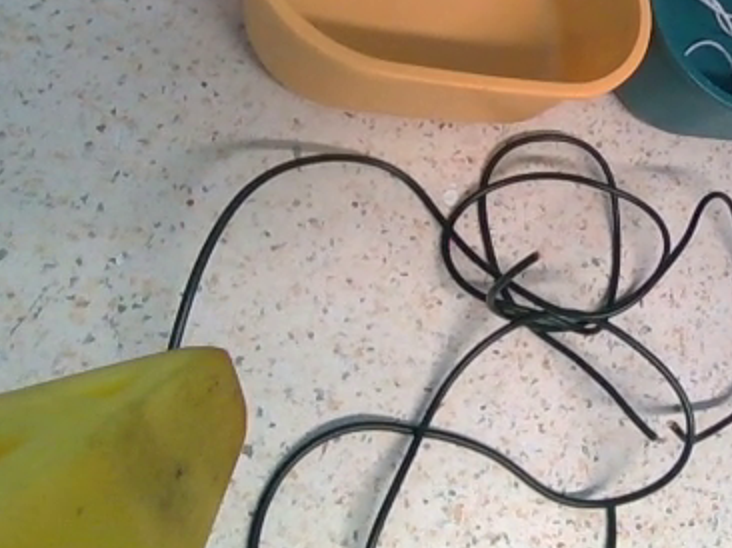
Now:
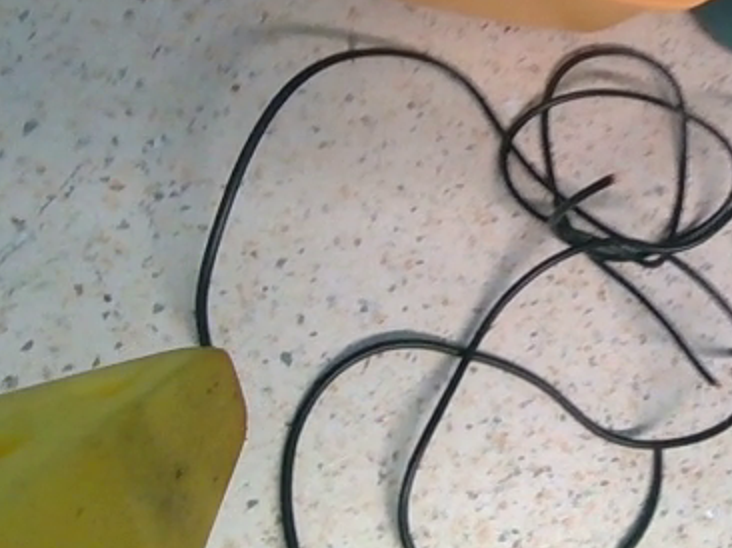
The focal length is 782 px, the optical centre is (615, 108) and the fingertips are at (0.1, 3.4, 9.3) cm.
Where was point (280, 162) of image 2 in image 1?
[235, 268]
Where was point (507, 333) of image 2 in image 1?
[457, 408]
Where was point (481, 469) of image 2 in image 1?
[439, 541]
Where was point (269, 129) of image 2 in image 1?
[222, 237]
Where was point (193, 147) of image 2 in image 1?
[152, 260]
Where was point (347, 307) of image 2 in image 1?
[303, 396]
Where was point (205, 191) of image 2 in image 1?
[164, 300]
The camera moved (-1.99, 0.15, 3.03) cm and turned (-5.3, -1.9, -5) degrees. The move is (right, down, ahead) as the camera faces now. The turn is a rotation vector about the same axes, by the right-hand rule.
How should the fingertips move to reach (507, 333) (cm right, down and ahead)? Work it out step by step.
In image 1: (457, 408)
Lens distortion: small
With the camera's turn undone = (457, 408) rotated by (5.3, 1.9, 5) degrees = (467, 313)
Parallax in x = 467 - 507 = -40 px
Pixels from centre = 467 - 615 = -148 px
Depth = (focal length * move right - pixels from centre * move ahead) / parallax = (782 * (-1.99) - (-148) * 3.03) / (-40) = (-1556.18 - (-448.44)) / (-40) = -1107.74 / (-40) = 27.7 cm
Right of the camera = (x - centre x) * depth / focal length = (507 - 615) * 27.7 / 782 = -3.8 cm
Down from the camera = (y - centre y) * depth / focal length = (333 - 108) * 27.7 / 782 = 8.0 cm
Offset = (right, down, depth) - fingertips = (-3.8, 8.0, 27.7) - (0.1, 3.4, 9.3) = (-3.9, 4.6, 18.4) cm
Is that point where the fingertips would close? no
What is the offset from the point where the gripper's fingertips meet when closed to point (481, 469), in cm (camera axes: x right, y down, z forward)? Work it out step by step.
In image 1: (439, 541)
Lens distortion: small
With the camera's turn undone = (439, 541) rotated by (5.3, 1.9, 5) degrees = (441, 433)
Parallax in x = 441 - 481 = -40 px
Pixels from centre = 441 - 615 = -174 px
Depth = (focal length * move right - pixels from centre * move ahead) / parallax = (782 * (-1.99) - (-174) * 3.03) / (-40) = (-1556.18 - (-527.22)) / (-40) = -1028.96 / (-40) = 25.7 cm
Right of the camera = (x - centre x) * depth / focal length = (481 - 615) * 25.7 / 782 = -4.4 cm
Down from the camera = (y - centre y) * depth / focal length = (469 - 108) * 25.7 / 782 = 11.9 cm
Offset = (right, down, depth) - fingertips = (-4.4, 11.9, 25.7) - (0.1, 3.4, 9.3) = (-4.5, 8.5, 16.4) cm
Is that point where the fingertips would close? no
